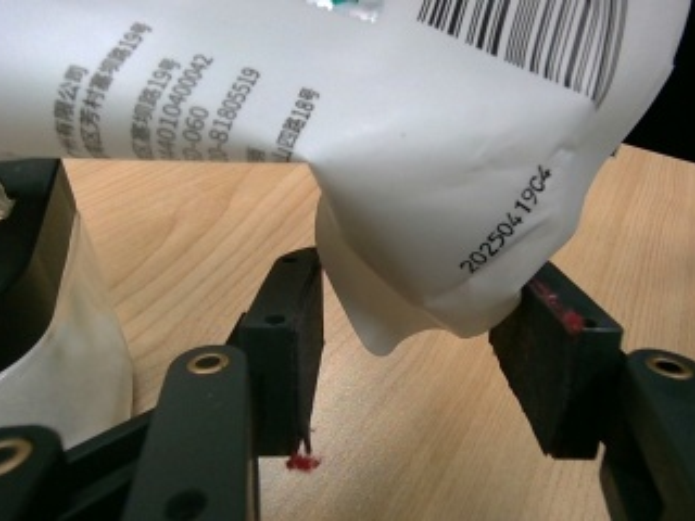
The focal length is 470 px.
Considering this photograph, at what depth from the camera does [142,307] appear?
190mm

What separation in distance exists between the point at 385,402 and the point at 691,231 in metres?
0.224

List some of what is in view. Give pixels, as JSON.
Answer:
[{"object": "clear jar", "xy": [22, 359]}]

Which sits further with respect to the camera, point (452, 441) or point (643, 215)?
point (643, 215)

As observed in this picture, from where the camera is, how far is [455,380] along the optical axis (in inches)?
6.71

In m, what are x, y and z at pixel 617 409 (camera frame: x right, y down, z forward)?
(0.042, 0.023, 0.071)

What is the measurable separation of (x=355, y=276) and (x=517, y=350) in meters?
0.034

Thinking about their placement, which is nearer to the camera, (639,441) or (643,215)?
(639,441)

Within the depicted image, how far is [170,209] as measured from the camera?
0.246 m

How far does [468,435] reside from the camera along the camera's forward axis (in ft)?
0.503

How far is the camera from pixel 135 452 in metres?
0.066

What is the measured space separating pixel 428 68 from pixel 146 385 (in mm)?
144

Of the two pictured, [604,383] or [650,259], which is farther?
[650,259]

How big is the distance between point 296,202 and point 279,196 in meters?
0.012

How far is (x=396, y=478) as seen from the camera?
0.462 ft

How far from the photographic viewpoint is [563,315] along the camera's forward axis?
7.3 centimetres

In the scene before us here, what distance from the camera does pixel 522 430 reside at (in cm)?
15.6

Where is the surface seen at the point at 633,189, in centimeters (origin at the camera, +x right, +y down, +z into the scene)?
(18.7, -4.6, 30.0)
